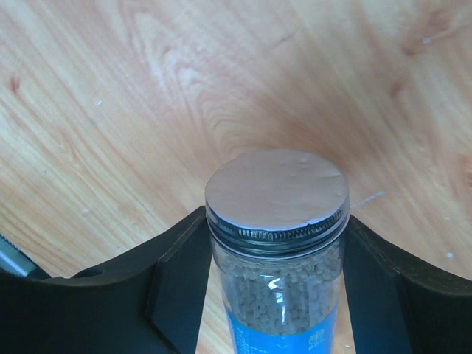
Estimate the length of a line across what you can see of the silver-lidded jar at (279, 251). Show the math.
Physical size ≈ 5.2 cm
Edges: (213, 251), (343, 251)
Size in pixels = 343 - 213 = 130 px
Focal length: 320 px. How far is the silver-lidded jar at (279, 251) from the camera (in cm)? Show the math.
Distance = focal length · physical size / size in pixels = 320 · 5.2 / 130 = 12.8 cm
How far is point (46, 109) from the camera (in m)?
0.178
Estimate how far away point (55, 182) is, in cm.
19.4
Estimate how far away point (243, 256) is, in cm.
11.5
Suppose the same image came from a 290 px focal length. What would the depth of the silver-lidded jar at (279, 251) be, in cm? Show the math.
Distance = focal length · physical size / size in pixels = 290 · 5.2 / 130 = 11.6 cm
